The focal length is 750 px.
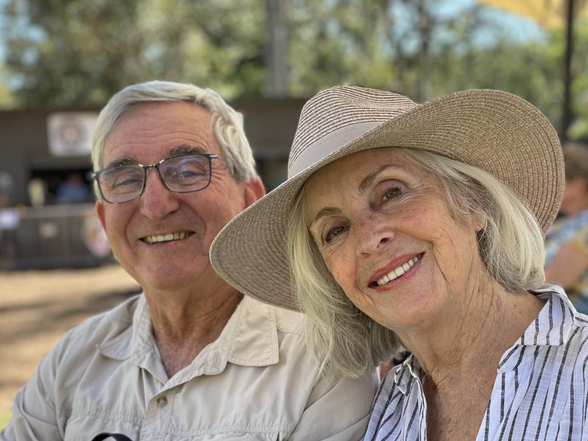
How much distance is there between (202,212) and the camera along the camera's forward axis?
2.42 m

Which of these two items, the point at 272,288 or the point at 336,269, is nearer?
the point at 336,269

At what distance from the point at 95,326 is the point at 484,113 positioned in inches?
58.9

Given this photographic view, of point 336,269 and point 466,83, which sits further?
point 466,83

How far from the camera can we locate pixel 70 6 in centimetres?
2581

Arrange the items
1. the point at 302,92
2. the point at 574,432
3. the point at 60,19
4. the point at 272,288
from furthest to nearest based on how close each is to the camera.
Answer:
the point at 302,92 > the point at 60,19 > the point at 272,288 > the point at 574,432

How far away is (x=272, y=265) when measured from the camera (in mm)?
2330

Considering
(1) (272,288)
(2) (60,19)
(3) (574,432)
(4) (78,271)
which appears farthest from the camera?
(2) (60,19)

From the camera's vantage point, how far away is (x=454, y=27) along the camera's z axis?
3286cm

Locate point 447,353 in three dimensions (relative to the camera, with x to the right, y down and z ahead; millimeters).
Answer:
(398, 344, 1947)

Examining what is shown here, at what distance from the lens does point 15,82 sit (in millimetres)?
28755

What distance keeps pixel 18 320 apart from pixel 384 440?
874 centimetres

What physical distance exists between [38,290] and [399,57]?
71.9 feet

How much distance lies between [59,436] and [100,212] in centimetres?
76

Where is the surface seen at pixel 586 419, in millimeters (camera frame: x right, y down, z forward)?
(629, 427, 1613)

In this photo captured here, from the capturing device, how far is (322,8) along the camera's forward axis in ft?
113

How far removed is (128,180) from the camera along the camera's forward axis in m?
2.43

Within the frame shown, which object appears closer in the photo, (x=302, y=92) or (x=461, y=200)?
(x=461, y=200)

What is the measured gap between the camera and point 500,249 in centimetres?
194

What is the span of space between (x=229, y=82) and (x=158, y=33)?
7454 mm

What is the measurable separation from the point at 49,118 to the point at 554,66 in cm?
2857

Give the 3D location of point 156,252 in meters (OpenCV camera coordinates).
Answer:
(-0.44, 0.10, 2.38)

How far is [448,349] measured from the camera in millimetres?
1938
